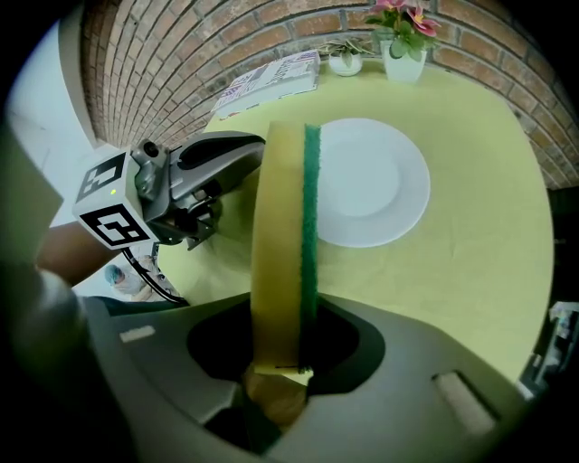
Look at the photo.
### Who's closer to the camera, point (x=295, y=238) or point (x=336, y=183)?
Point (x=295, y=238)

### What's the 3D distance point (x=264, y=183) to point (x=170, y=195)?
Roughly 9.8 centimetres

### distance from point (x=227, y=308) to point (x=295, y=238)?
Roughly 5.5 centimetres

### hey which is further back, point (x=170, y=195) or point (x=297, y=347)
Point (x=170, y=195)

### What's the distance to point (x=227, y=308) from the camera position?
Roughly 6.5 centimetres

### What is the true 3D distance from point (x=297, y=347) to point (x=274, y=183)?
Roughly 10.0 centimetres

